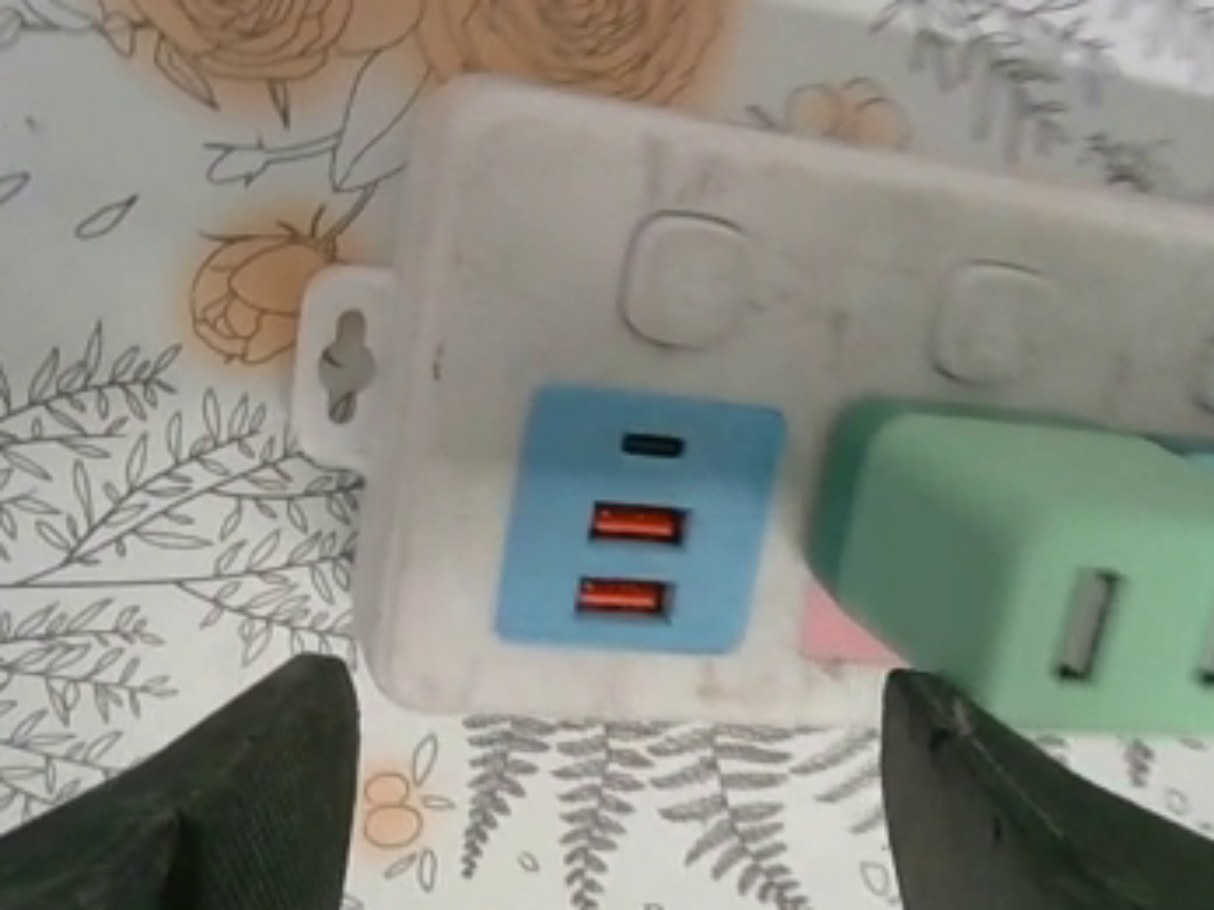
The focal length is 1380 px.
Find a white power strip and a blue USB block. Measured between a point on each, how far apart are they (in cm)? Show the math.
White power strip: at (589, 243), depth ≈ 16.1 cm
Blue USB block: at (641, 488), depth ≈ 17.1 cm
Gap across the image ≈ 2.9 cm
Depth gap = 17.1 - 16.1 = 1.0 cm
Distance = sqrt(gap across the image^2 + depth gap^2) = sqrt(2.9^2 + 1.0^2) = 3.1 cm
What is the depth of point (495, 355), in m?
0.162
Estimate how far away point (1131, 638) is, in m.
0.141
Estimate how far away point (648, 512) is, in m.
0.174
